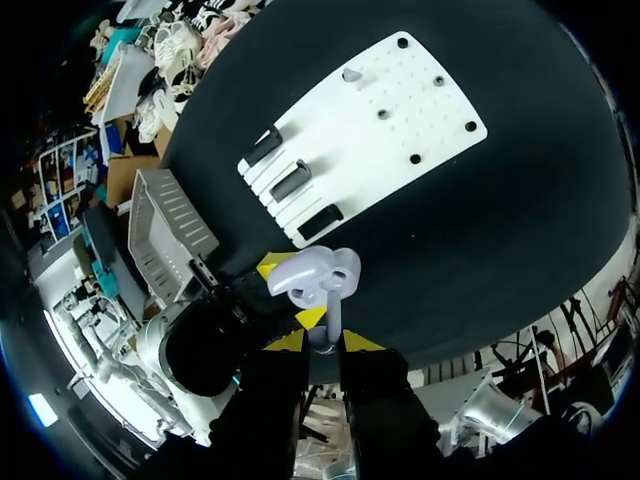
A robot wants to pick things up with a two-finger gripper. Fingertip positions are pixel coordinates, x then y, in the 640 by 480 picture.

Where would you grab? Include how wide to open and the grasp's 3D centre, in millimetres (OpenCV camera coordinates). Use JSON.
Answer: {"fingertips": [[336, 181], [345, 228]], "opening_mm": 59, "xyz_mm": [20, -54, 247]}

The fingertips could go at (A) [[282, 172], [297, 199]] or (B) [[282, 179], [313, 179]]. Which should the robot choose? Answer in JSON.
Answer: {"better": "A", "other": "too_narrow"}

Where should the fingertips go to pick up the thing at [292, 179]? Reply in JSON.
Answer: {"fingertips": [[287, 166], [307, 192]]}

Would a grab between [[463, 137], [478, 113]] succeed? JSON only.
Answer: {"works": false, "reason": "slips"}

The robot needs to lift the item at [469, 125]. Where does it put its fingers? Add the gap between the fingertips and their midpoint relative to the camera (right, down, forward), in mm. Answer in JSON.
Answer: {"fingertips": [[459, 116], [481, 135]], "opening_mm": 33, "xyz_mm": [159, -137, 158]}

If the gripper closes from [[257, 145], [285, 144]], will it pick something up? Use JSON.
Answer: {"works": false, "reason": "finger_hits_object"}

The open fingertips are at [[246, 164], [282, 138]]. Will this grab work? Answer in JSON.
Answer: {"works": false, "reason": "finger_hits_object"}

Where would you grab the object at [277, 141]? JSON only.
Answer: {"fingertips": [[261, 133], [279, 157]]}

